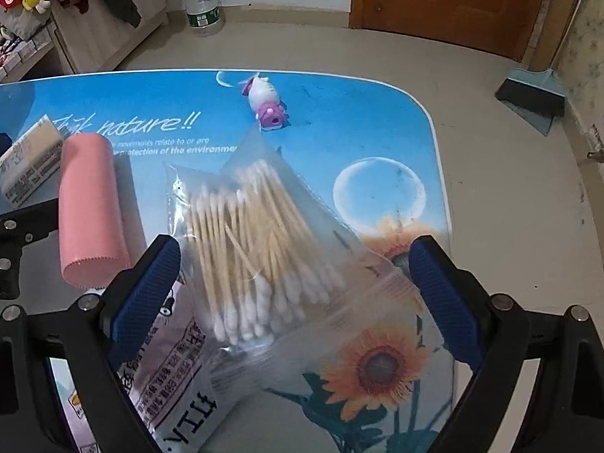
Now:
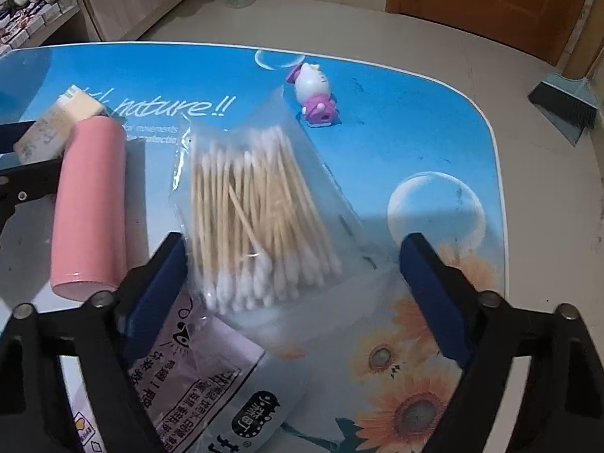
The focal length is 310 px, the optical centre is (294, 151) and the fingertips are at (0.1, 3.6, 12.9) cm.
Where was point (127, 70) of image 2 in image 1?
[105, 97]
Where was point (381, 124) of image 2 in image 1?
[327, 122]
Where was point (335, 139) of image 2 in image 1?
[286, 139]
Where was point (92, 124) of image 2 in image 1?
[83, 142]
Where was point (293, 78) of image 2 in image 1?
[247, 91]
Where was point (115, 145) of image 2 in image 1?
[106, 157]
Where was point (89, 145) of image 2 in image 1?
[83, 159]
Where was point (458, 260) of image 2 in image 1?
[401, 228]
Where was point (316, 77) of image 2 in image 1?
[266, 87]
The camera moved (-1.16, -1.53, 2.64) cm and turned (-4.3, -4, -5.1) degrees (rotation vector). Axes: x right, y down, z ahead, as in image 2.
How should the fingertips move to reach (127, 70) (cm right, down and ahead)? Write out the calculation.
Same point in image 1: (105, 97)
Lens distortion: too large to triangulate
Depth by eye ≈ 20.8 cm
Right of the camera ≈ -12.8 cm
Down from the camera ≈ -6.2 cm
Offset = (right, down, depth) - fingertips = (-12.8, -6.2, 20.8) - (0.1, 3.6, 12.9) = (-12.9, -9.8, 7.9) cm
Between the fingers? no
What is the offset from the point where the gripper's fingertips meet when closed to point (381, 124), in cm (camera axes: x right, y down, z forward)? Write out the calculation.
Same point in image 1: (327, 122)
Lens distortion: too large to triangulate
Depth by eye ≈ 16.4 cm
Right of the camera = (x - centre x) · depth / focal length = (381 - 294) · 16.4 / 310 = 4.6 cm
Down from the camera = (y - centre y) · depth / focal length = (124 - 151) · 16.4 / 310 = -1.4 cm
Offset = (right, down, depth) - fingertips = (4.6, -1.4, 16.4) - (0.1, 3.6, 12.9) = (4.5, -5.0, 3.5) cm
Between the fingers? no
